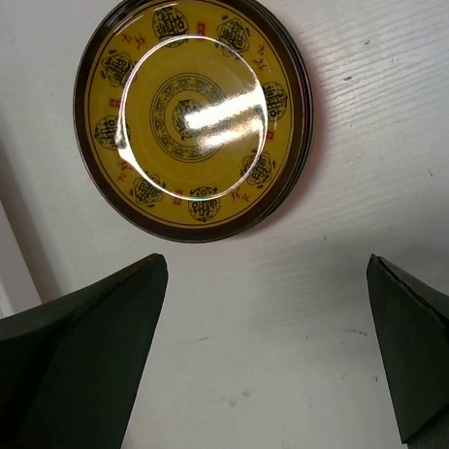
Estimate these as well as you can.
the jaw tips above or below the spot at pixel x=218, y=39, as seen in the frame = below
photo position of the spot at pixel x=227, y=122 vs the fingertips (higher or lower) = higher
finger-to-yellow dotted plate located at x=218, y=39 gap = 149 millimetres
